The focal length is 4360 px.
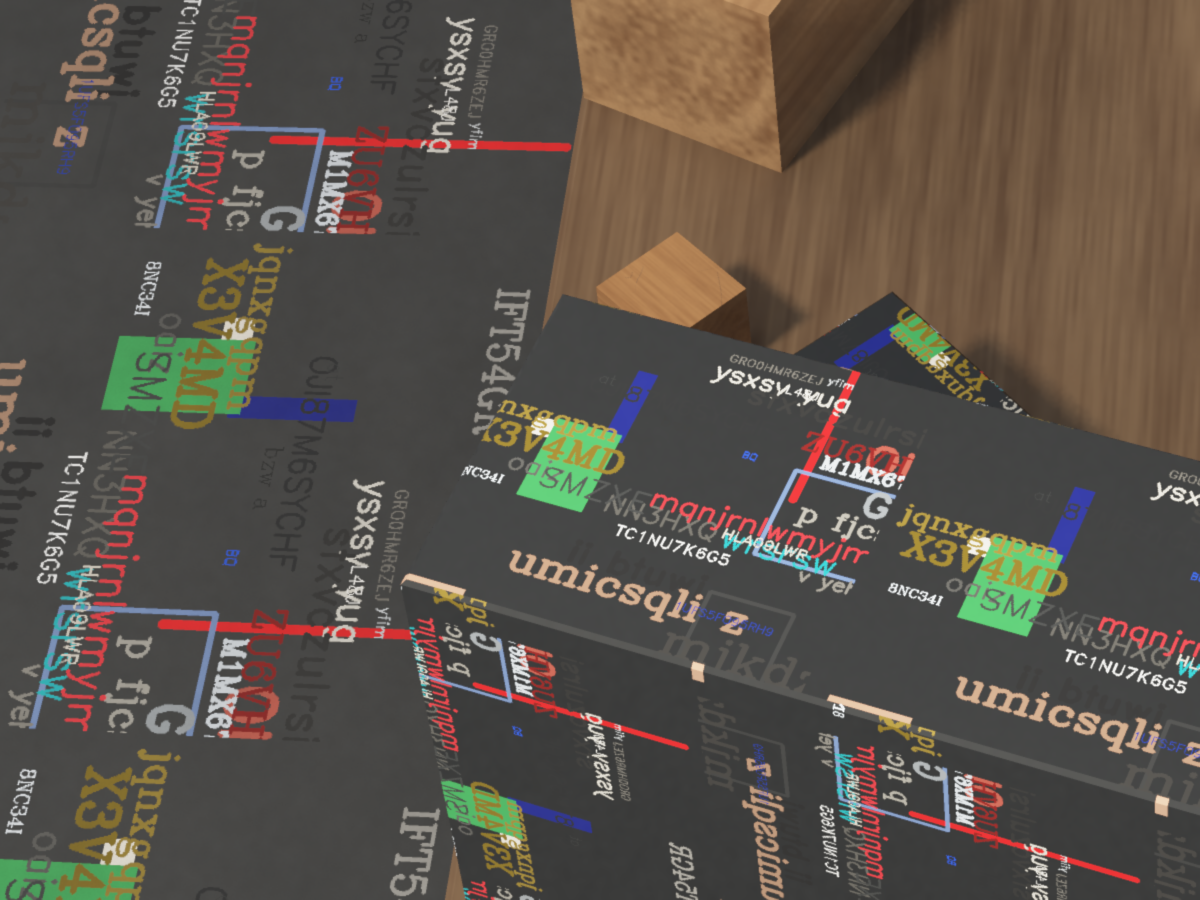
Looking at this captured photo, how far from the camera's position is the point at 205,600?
6.656ft

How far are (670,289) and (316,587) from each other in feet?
3.47

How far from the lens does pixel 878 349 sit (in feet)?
3.12

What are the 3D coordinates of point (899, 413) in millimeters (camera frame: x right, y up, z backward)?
(48, 6, -702)

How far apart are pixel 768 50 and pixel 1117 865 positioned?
37.5 centimetres

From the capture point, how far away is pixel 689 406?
0.71 m

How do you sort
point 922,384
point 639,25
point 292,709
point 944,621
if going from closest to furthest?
point 944,621 < point 922,384 < point 639,25 < point 292,709

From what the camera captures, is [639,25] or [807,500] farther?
[639,25]

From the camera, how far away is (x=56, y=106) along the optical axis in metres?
2.24

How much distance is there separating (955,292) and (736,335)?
55 mm

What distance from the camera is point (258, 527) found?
6.738ft

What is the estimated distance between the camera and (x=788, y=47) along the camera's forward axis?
39.92 inches

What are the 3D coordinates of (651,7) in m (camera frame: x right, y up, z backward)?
(0.012, 0.103, -1.019)

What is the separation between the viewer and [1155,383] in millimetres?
986

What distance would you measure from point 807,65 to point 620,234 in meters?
0.06

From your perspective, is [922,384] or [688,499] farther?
[922,384]

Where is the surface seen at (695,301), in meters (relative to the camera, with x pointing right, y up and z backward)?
(0.022, 0.033, -0.982)

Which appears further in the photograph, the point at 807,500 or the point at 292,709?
the point at 292,709

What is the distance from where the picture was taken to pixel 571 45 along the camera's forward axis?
2238 mm

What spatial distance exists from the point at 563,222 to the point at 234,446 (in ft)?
3.50

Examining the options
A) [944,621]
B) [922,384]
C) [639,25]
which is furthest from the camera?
[639,25]

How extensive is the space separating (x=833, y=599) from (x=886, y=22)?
1.323 ft

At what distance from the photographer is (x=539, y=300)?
83.81 inches
